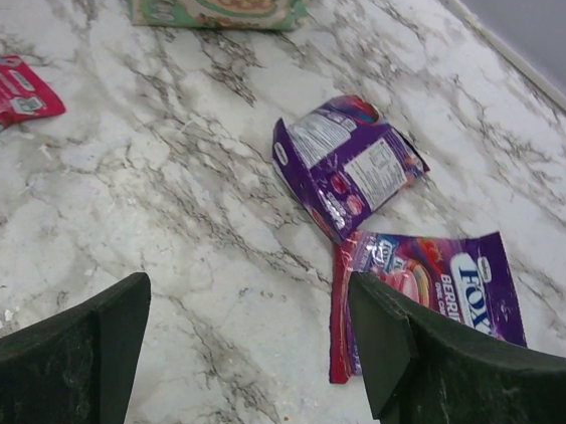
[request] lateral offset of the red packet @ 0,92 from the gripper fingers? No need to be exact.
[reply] 0.24 metres to the left.
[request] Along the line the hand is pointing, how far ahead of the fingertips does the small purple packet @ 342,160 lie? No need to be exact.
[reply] Approximately 0.19 metres.
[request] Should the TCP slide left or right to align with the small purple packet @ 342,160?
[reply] Right.
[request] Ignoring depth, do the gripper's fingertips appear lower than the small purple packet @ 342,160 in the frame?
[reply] Yes.
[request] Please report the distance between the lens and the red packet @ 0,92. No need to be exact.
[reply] Approximately 0.36 metres.
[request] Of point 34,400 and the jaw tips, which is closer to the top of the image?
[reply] The jaw tips.
